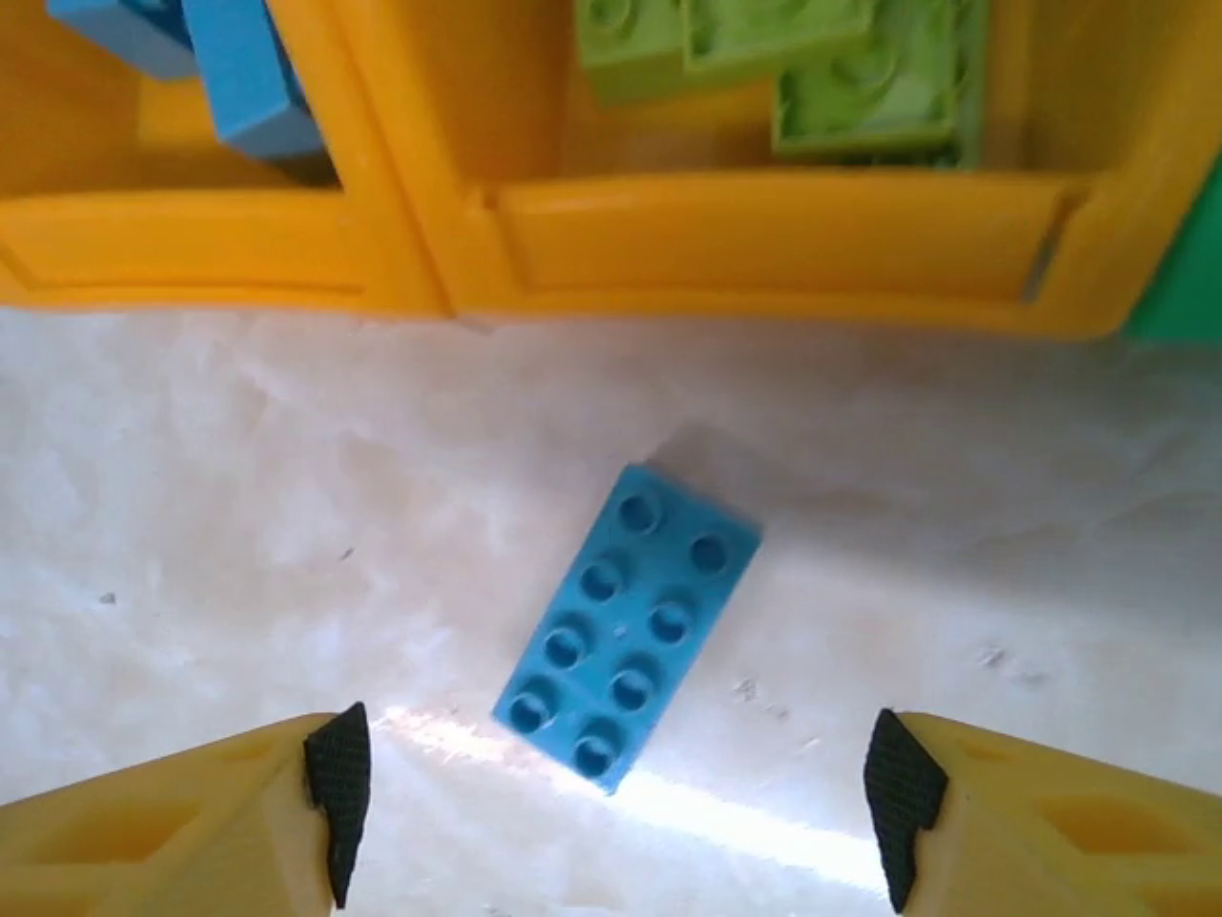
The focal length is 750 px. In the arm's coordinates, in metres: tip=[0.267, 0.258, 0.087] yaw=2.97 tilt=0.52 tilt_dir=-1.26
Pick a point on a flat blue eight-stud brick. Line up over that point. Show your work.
Flat blue eight-stud brick: pixel (627, 621)
Spot straight below the gripper: (691, 643)
Offset right in the image ≈ -0.013 m
Offset up in the image ≈ 0.004 m
Image right, in the arm's axes = (cos(yaw), sin(yaw)) = (cos(2.97), sin(2.97)) = (-0.985, 0.171)
Image up, in the arm's axes = (-sin(yaw), cos(yaw)) = (-0.171, -0.985)
Move = offset right · image right + offset up · image up = -0.013 · (-0.985, 0.171) + 0.004 · (-0.171, -0.985) = (0.012, -0.006) m
Goal = tip + move = (0.267, 0.258) + (0.012, -0.006) = (0.279, 0.252) m
Length of the move = √(0.012² + (-0.006)²) = 0.013 m
Already lined up (within 0.02 m)? 0.013 < 0.02, so yes
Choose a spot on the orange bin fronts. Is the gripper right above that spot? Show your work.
Orange bin fronts: pixel (764, 239)
Spot straight below the gripper: (691, 643)
Offset right in the image ≈ 0.016 m
Offset up in the image ≈ 0.073 m
Image right, in the arm's axes = (cos(yaw), sin(yaw)) = (cos(2.97), sin(2.97)) = (-0.985, 0.171)
Image up, in the arm's axes = (-sin(yaw), cos(yaw)) = (-0.171, -0.985)
Move = offset right · image right + offset up · image up = 0.016 · (-0.985, 0.171) + 0.073 · (-0.171, -0.985) = (-0.028, -0.069) m
Goal = tip + move = (0.267, 0.258) + (-0.028, -0.069) = (0.239, 0.189) m
Length of the move = √((-0.028)² + (-0.069)²) = 0.074 m
Lined up (within 0.02 m)? 0.074 ≥ 0.02, so no
